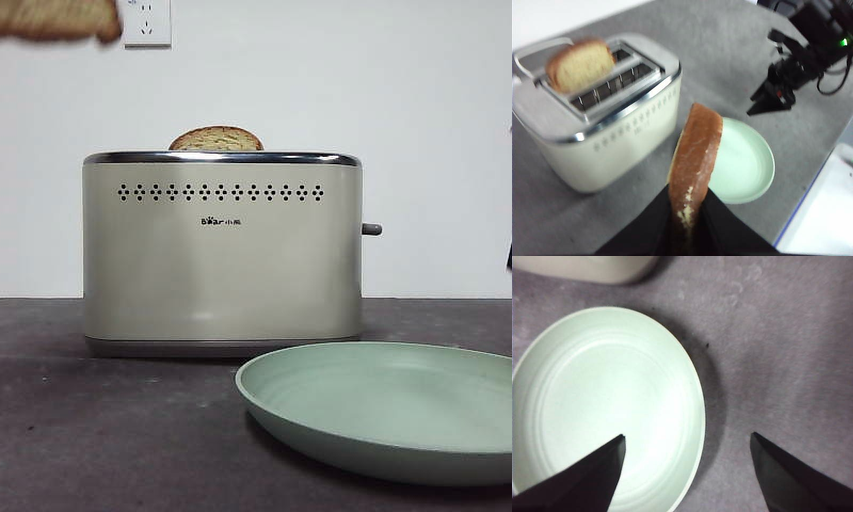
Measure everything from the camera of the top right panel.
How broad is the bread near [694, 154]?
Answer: 16 mm.
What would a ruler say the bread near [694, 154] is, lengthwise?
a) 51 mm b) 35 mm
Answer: a) 51 mm
